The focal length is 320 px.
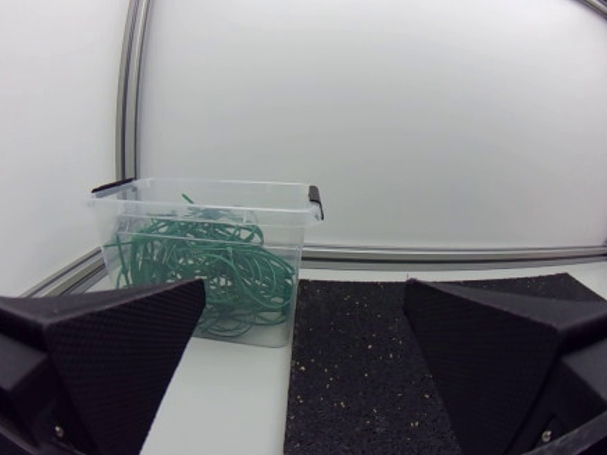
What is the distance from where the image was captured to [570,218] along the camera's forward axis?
24.80 inches

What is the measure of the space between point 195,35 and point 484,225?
0.756 metres

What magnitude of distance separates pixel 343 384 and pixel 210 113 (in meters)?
0.533

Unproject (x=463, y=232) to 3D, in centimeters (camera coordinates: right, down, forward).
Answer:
(35.7, 1.6, 64.3)

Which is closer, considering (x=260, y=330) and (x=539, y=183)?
(x=260, y=330)

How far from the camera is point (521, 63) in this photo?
20.70 inches

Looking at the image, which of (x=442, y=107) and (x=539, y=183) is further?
(x=539, y=183)

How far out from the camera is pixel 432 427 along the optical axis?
0.224 metres

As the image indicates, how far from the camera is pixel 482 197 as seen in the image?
2.034 ft

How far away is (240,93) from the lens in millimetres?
568

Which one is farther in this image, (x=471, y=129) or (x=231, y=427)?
(x=471, y=129)

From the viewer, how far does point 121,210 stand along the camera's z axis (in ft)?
0.999

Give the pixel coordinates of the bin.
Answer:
(213, 197)

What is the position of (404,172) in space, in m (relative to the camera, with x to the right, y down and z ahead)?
(0.206, -0.109, 0.608)

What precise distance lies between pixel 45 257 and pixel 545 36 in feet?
3.722

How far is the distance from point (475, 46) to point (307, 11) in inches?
14.53

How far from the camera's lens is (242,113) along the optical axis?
0.580 meters

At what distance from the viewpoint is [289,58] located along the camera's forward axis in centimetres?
54.8
